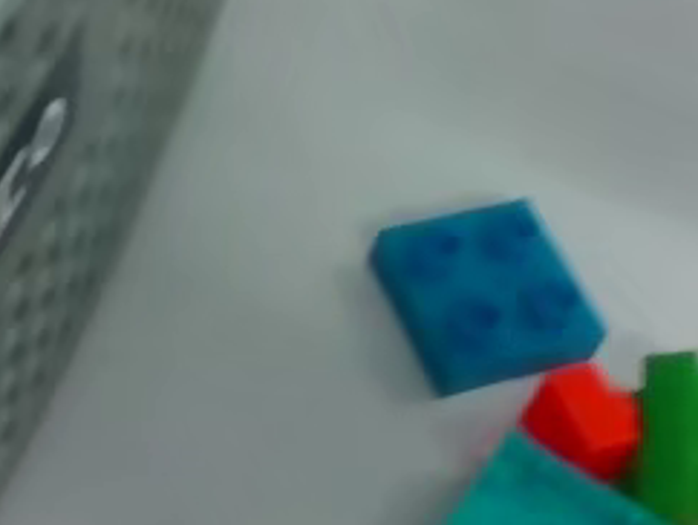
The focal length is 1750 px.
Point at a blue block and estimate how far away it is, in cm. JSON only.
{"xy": [488, 304], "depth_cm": 30.2}
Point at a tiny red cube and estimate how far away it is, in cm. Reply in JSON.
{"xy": [581, 413], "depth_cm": 28.8}
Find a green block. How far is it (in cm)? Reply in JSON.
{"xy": [670, 480], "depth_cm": 28.3}
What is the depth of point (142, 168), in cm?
28.3
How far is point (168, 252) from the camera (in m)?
0.312
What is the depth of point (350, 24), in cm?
35.4
